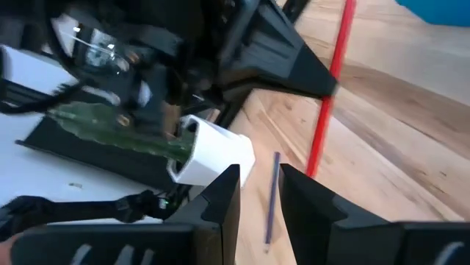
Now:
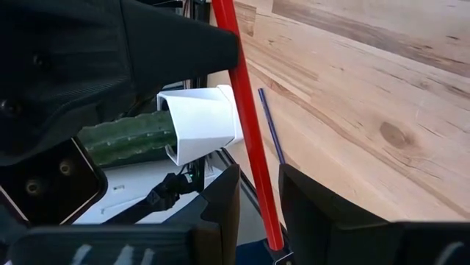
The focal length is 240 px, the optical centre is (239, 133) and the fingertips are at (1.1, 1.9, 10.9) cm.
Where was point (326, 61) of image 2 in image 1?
[343, 153]
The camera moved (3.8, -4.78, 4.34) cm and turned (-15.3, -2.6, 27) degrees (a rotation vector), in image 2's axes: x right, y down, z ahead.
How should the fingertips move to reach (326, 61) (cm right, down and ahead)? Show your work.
Same point in image 1: (343, 153)
Lens distortion: small
With the camera's turn undone = (343, 153) rotated by (15.3, 2.6, -27) degrees = (343, 35)
Parallax in y = 35 - 61 = -26 px
Pixels from centre = 35 - 133 = -98 px
Depth = (focal length * move down - pixels from centre * move ahead) / parallax = (240 * (-4.78) - (-98) * 4.34) / (-26) = (-1147.2 - (-425.32)) / (-26) = -721.88 / (-26) = 27.8 cm
Right of the camera = (x - centre x) * depth / focal length = (326 - 239) * 27.8 / 240 = 10.1 cm
Down from the camera = (y - centre y) * depth / focal length = (61 - 133) * 27.8 / 240 = -8.3 cm
From the fingertips = (right, down, depth) - fingertips = (10.1, -8.3, 27.8) - (1.1, 1.9, 10.9) = (9.0, -10.2, 16.9) cm
If I closed now, would that point be between the fingertips? no
